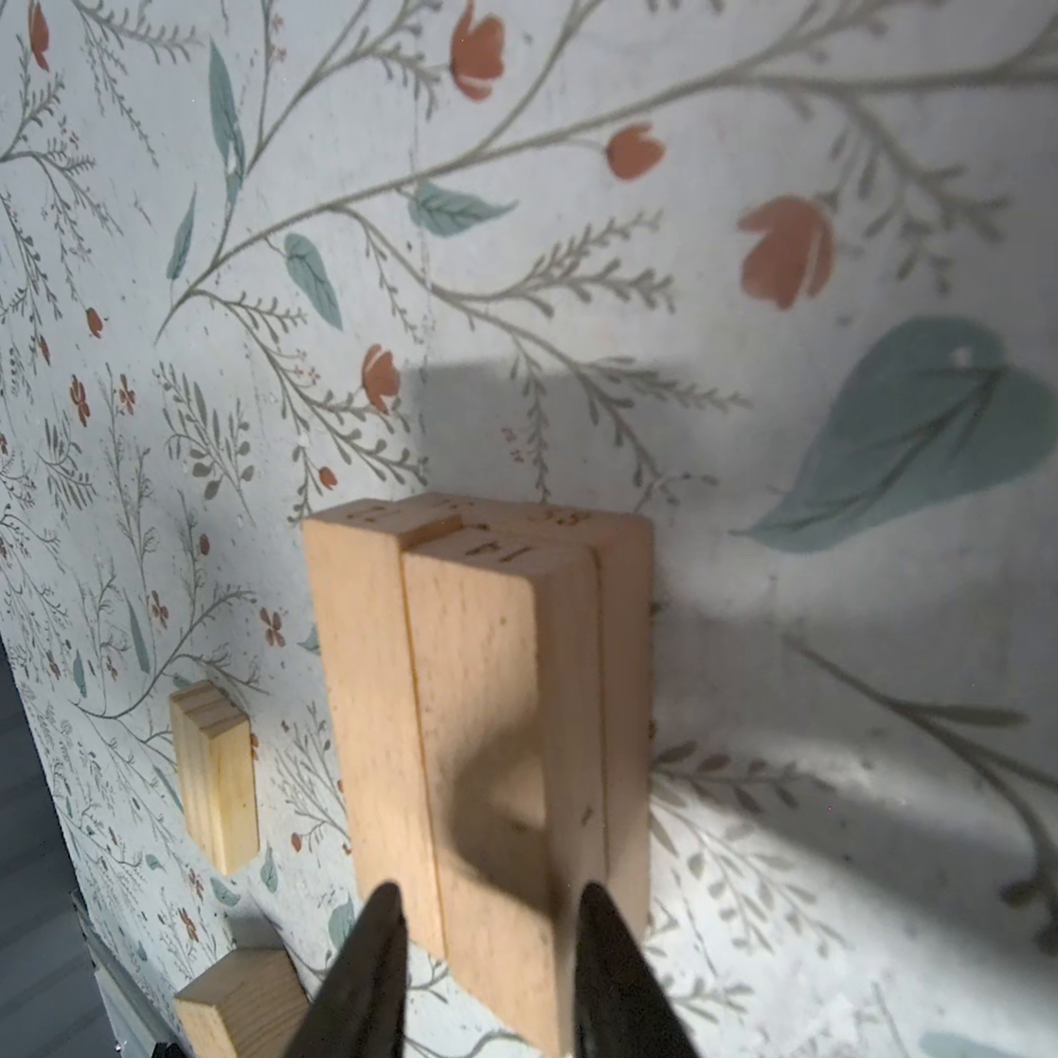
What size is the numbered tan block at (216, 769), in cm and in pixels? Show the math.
Physical size ≈ 6.6 cm
Endpoints: (203, 682), (232, 872)
Size in the image = √((232 − 203)² + (872 − 682)²) = 192 px
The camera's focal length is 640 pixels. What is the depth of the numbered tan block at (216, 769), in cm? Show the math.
Depth = focal length × physical size ÷ size in the image = 640 × 6.6 ÷ 192 = 22.0 cm
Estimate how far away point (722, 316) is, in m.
0.083
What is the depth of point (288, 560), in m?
0.170
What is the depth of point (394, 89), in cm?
10.8
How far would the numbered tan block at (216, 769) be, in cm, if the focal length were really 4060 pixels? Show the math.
Depth = focal length × physical size ÷ size in the image = 4060 × 6.6 ÷ 192 = 139.6 cm
